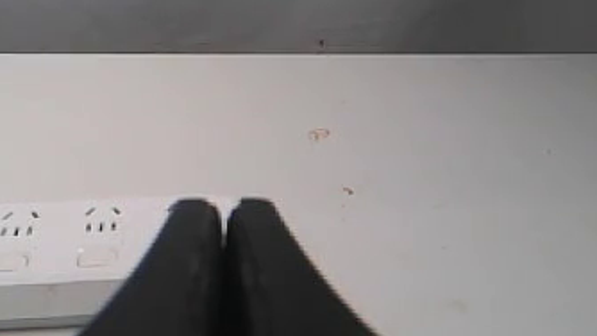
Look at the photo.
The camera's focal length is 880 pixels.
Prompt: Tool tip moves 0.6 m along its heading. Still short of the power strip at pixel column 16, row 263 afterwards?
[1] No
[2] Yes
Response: [1] No

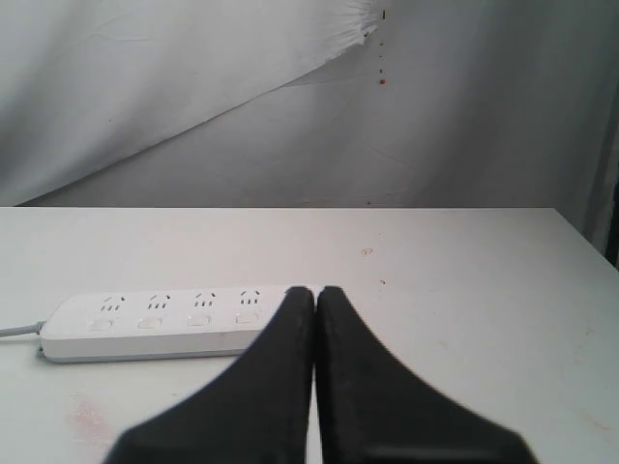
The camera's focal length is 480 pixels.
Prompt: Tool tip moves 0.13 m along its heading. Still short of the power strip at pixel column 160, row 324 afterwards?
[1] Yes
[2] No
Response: [1] Yes

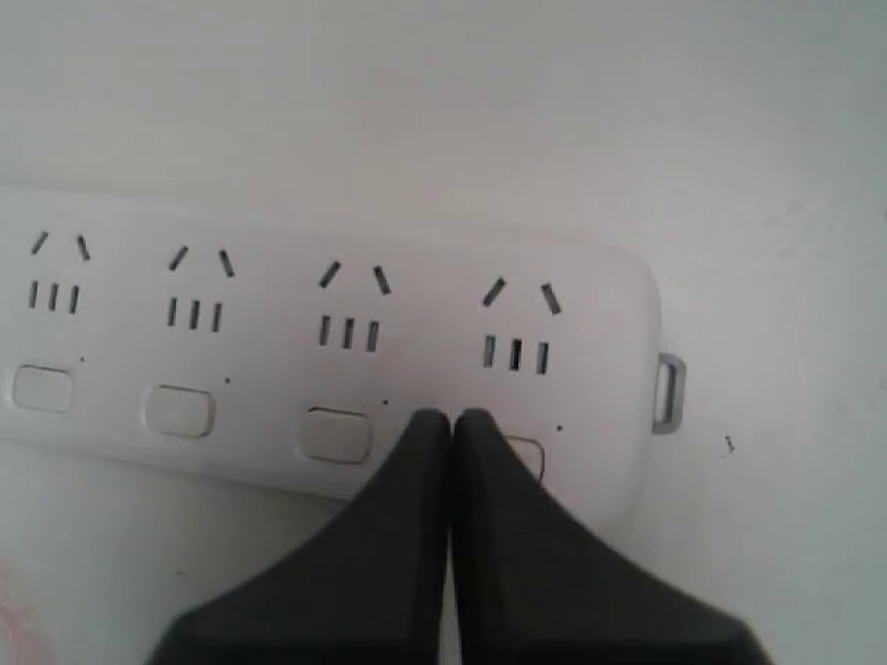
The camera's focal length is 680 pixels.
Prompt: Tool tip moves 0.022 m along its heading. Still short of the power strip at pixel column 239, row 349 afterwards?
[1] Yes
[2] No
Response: [1] Yes

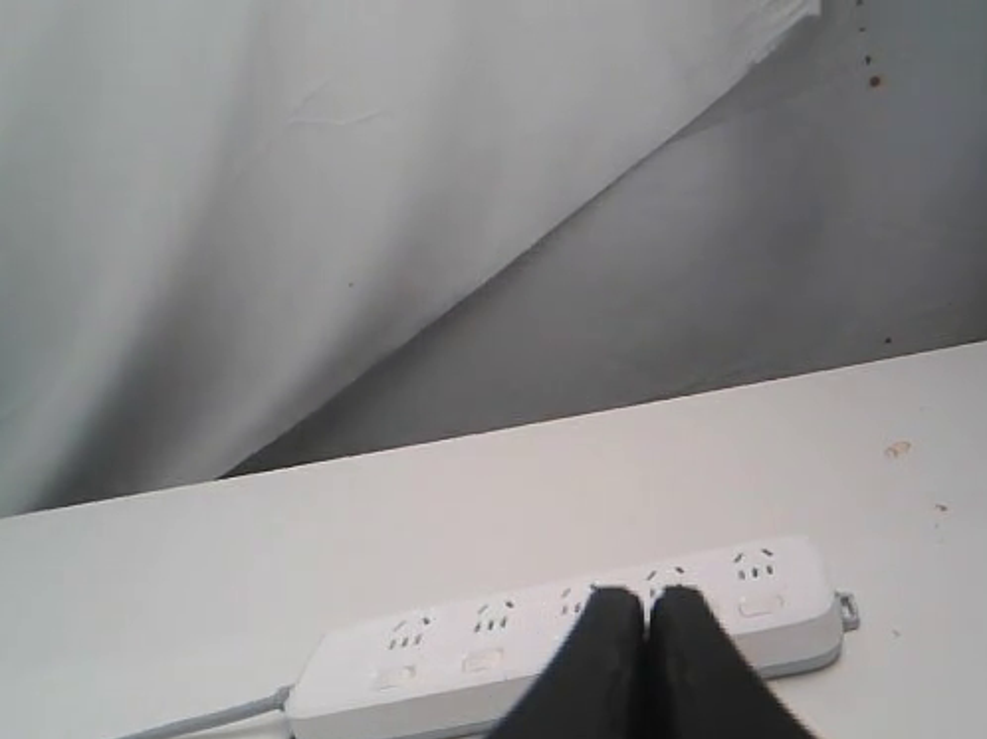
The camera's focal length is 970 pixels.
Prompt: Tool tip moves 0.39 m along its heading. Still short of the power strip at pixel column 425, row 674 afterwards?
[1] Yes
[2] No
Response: [2] No

